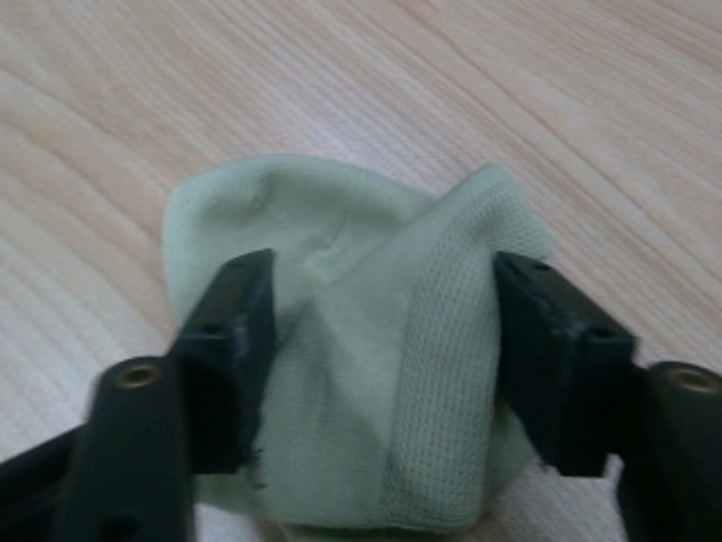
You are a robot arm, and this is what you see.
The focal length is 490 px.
### Tell me if the point at column 411, row 111 is nearer to the camera than 20 centimetres. Yes or no?
Yes.

### What depth would a depth sensor at the camera report for the point at column 172, row 247?
10.1 centimetres.

### What is the depth value of the point at column 224, row 150?
12.9 centimetres.

### How far does the camera sit from the point at column 43, row 263?
11.6 centimetres.

### I wonder if the point at column 366, row 50 is further away from the camera than the point at column 116, row 226. Yes or no?
Yes.

### The point at column 172, row 247 is how far from the point at column 321, row 206?
3.2 centimetres.

